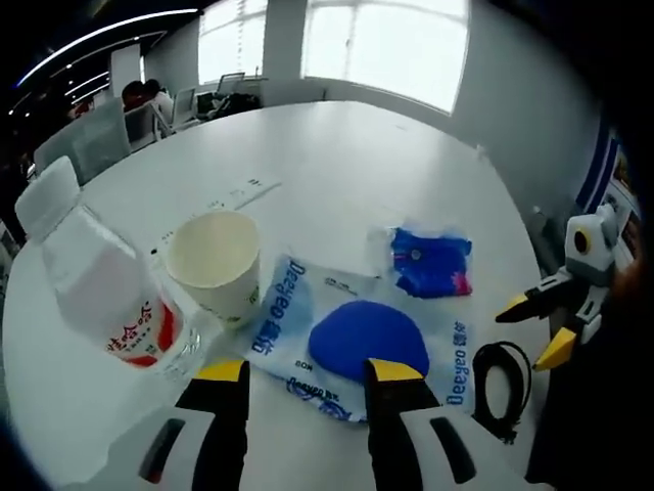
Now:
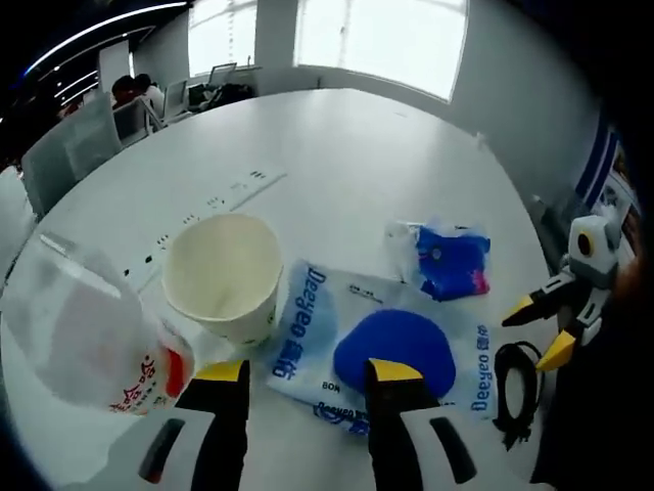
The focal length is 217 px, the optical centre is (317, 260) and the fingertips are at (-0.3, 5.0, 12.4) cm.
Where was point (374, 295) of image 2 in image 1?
[349, 287]
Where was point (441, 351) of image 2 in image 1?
[415, 344]
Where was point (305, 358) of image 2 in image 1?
[282, 337]
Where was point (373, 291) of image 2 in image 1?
[349, 284]
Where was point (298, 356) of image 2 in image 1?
[276, 335]
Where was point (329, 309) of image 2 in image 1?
[307, 297]
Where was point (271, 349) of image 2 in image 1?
[252, 327]
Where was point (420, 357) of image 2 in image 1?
[393, 348]
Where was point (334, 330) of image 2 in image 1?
[310, 315]
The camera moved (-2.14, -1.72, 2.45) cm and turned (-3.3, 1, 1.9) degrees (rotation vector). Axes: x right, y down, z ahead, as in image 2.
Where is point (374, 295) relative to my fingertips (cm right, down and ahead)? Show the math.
Match in image 1: (349, 287)
Lens distortion: small
Corrected for the turn = (349, 287) rotated by (3.3, -1, -1.9) degrees = (346, 273)
Disparity in x = 346 − 374 = -28 px
Pixels from centre = 346 − 317 = 29 px
Depth = (focal length × move right − pixels from centre × move ahead) ÷ disparity = (217 × (-2.14) − 29 × 2.45) ÷ (-28) = (-464.38 − 71.05) ÷ (-28) = -535.43 ÷ (-28) = 19.1 cm
Right of the camera ≈ 5.2 cm
Down from the camera ≈ 3.2 cm
From the fingertips = (right, down, depth) − fingertips = (5.2, 3.2, 19.1) − (-0.3, 5.0, 12.4) = (5.5, -1.8, 6.7) cm
Between the fingers? no
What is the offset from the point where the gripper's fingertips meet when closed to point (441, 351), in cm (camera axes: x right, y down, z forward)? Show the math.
Match in image 1: (415, 344)
Lens distortion: too large to triangulate
Estimated depth ≈ 15.5 cm
Right of the camera ≈ 10.9 cm
Down from the camera ≈ 8.0 cm
From the fingertips = (right, down, depth) − fingertips = (10.9, 8.0, 15.5) − (-0.3, 5.0, 12.4) = (11.2, 3.0, 3.1) cm
Between the fingers? no
